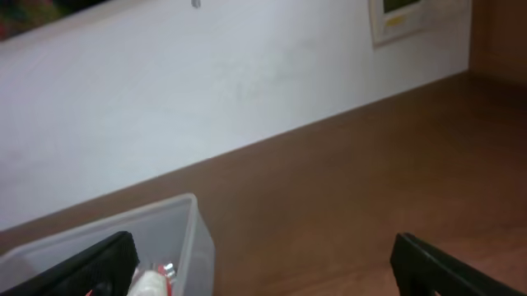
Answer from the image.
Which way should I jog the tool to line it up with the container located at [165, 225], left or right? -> From what I can see, left.
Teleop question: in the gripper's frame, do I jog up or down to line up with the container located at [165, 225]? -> Shift down.
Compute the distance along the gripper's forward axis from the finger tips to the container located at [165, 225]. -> Approx. 0.238 metres.
